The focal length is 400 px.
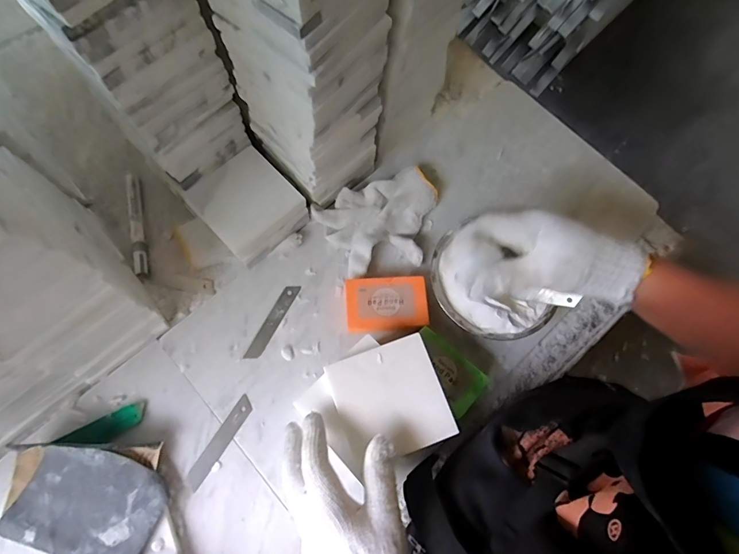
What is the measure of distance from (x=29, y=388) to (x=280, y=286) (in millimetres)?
263

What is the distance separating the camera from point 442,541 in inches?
11.98

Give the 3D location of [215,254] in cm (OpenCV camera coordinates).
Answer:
(-19.8, -2.8, 51.8)

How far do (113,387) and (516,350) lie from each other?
47.1 cm

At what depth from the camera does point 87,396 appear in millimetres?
451

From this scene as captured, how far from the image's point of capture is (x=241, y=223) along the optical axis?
461mm

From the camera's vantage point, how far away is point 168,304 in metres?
0.498

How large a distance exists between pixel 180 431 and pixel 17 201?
269 mm

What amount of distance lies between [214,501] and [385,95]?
47.6 cm

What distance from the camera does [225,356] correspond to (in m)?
0.468

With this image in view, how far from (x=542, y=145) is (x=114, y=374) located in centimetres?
63.2

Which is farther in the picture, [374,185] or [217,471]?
[374,185]

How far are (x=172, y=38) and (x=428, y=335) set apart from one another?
369 mm

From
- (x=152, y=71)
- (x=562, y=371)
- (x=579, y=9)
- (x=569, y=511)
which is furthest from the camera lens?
(x=579, y=9)

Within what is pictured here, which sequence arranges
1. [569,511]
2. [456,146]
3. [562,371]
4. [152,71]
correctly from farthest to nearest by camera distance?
[456,146] → [562,371] → [152,71] → [569,511]

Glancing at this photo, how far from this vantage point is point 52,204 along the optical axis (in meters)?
0.411

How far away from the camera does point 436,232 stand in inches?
20.95

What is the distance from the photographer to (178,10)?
1.068ft

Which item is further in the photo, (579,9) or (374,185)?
(579,9)

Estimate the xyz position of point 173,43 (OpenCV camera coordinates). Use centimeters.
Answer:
(-16.4, -19.5, 33.8)

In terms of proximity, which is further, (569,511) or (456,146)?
(456,146)

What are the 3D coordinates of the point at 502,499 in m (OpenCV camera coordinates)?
(0.097, 0.162, 0.295)

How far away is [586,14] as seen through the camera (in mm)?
1354
